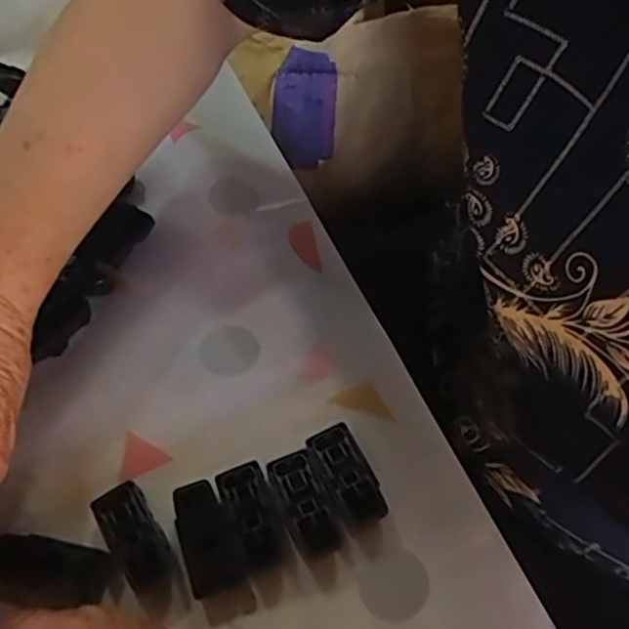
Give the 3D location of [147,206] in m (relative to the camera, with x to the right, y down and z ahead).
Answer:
(-0.104, -0.067, 0.394)

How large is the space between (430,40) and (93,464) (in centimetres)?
34.2

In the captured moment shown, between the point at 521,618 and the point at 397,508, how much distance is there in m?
0.076

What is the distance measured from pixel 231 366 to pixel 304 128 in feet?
0.736

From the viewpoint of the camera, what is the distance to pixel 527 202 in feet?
0.963

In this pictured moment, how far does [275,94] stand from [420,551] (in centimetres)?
33.9

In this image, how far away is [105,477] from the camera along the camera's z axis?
0.322 metres

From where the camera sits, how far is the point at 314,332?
0.363 m

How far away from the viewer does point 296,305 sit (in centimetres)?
37.3

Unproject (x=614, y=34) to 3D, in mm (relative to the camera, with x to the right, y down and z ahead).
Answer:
(154, -143, 324)

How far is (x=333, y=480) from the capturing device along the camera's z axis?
1.008ft

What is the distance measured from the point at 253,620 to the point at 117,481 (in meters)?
0.095

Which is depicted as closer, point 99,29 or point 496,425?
point 99,29

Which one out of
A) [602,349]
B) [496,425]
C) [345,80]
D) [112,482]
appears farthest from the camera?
[345,80]

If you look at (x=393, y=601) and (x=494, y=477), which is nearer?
(x=393, y=601)

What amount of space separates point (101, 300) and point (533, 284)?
0.775 ft

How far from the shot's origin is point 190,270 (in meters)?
0.370

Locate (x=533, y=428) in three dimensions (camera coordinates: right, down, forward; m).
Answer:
(0.119, 0.062, 0.344)

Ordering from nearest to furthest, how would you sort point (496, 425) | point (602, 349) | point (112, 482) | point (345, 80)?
point (602, 349)
point (112, 482)
point (496, 425)
point (345, 80)

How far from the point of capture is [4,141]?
28.9 cm

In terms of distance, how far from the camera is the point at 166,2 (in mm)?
294

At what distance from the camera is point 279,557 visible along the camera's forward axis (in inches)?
11.54

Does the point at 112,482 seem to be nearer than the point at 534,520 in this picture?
Yes
